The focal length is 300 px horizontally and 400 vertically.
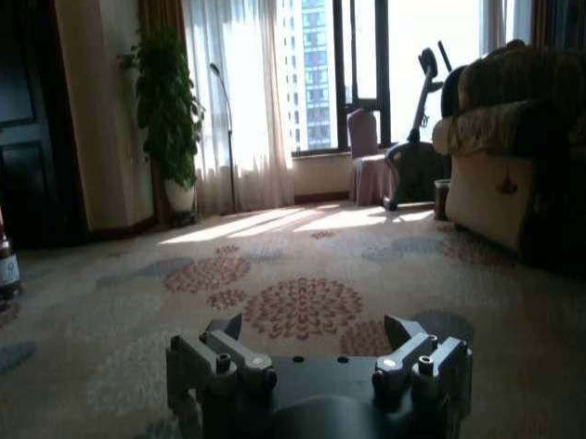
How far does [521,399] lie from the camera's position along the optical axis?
812 mm

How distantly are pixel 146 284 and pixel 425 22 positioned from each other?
4.134m

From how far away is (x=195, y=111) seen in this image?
358.8 centimetres

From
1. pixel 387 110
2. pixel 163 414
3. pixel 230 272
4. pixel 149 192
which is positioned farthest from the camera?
pixel 387 110

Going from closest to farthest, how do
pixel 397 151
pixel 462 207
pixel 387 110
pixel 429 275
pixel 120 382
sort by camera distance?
pixel 120 382 < pixel 429 275 < pixel 462 207 < pixel 397 151 < pixel 387 110

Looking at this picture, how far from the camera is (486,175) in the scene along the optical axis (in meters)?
1.906

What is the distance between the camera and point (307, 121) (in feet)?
13.886

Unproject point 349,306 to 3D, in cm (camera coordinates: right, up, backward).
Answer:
(26.2, -30.2, -139.1)

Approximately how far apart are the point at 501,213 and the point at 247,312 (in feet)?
5.017

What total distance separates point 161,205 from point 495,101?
3578mm

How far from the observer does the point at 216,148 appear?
4070mm

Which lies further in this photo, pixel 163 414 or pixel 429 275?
pixel 429 275

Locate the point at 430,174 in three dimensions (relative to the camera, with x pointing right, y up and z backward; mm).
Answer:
(1508, 375, -3285)

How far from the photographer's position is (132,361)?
1169 mm

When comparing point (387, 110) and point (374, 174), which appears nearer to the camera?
point (374, 174)

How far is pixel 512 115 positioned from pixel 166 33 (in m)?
3.266

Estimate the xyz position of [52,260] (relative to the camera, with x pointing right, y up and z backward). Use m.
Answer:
(-2.110, -0.270, -2.670)

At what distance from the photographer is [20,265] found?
2.622 m

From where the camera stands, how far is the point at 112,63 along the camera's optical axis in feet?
10.269

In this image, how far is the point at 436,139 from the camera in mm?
2258

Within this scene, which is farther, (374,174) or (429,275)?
(374,174)

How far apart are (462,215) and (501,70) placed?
0.796 meters

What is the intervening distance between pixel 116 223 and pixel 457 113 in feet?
10.806
